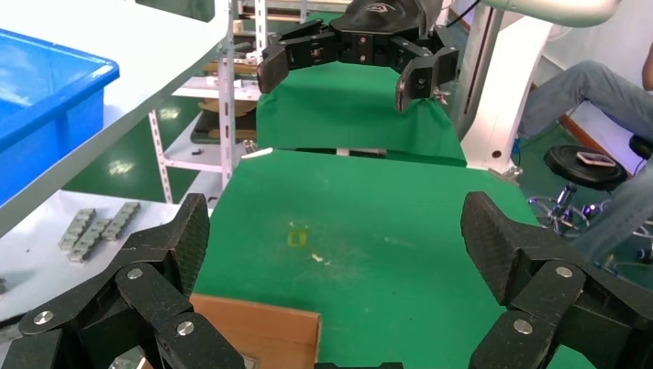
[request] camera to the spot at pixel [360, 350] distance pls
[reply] The distance between the camera and the spot at pixel [360, 350] comes out to 1.8 feet.
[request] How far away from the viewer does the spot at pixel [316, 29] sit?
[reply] From the look of it, the spot at pixel [316, 29] is 1.1 feet from the camera.
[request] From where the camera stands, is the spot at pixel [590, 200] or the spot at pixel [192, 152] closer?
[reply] In this photo, of the spot at pixel [590, 200] and the spot at pixel [192, 152], the one closer to the camera is the spot at pixel [192, 152].
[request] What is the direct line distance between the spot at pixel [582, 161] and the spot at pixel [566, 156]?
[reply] The segment joining the spot at pixel [582, 161] and the spot at pixel [566, 156] has a length of 0.2 feet.
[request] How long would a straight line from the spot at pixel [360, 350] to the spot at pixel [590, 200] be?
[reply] The distance from the spot at pixel [360, 350] to the spot at pixel [590, 200] is 7.7 feet.
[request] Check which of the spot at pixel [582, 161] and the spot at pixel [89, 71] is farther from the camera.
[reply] Comparing the spot at pixel [89, 71] and the spot at pixel [582, 161], the more distant object is the spot at pixel [582, 161].
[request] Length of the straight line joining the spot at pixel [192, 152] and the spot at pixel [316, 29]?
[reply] The vector from the spot at pixel [192, 152] to the spot at pixel [316, 29] has a length of 4.8 feet.
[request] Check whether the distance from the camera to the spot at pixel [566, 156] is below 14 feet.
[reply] Yes
